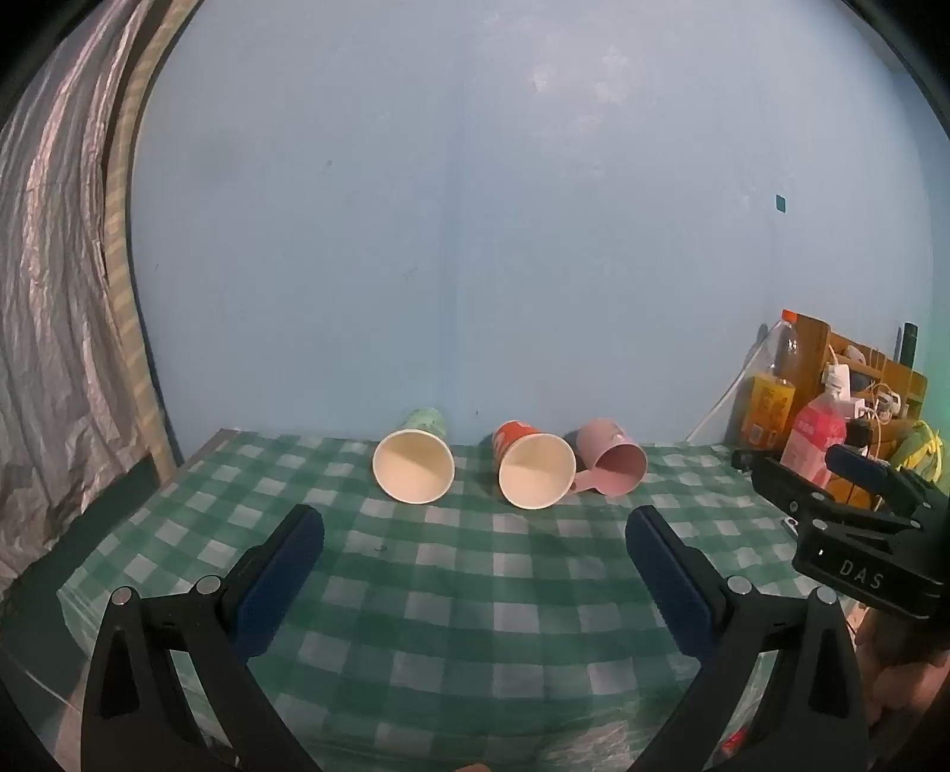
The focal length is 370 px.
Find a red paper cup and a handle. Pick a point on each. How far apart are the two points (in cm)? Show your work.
Red paper cup: at (535, 467), depth: about 41.2 cm
Handle: at (586, 481), depth: about 41.8 cm
Gap in the image plane: about 6.8 cm
Depth gap = 41.8 - 41.2 = 0.6 cm
Straight-line distance = sqrt(gap in the image plane^2 + depth gap^2) = sqrt(6.8^2 + 0.6^2) = 6.8 cm
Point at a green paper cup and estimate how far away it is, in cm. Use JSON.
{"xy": [416, 461], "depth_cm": 41.0}
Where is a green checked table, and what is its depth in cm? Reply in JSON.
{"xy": [452, 588], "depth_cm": 28.0}
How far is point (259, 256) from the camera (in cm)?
41.7
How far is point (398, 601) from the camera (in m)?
0.26
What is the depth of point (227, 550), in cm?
27.1
